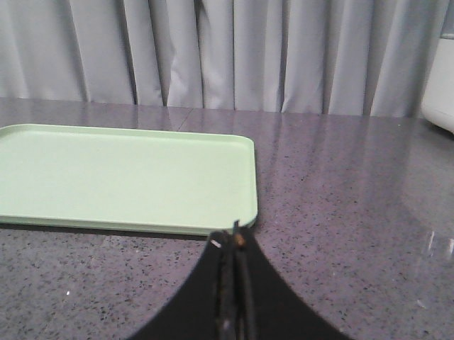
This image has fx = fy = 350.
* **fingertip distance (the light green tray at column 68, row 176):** 34.0 cm
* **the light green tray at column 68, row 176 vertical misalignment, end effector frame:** 8.7 cm down
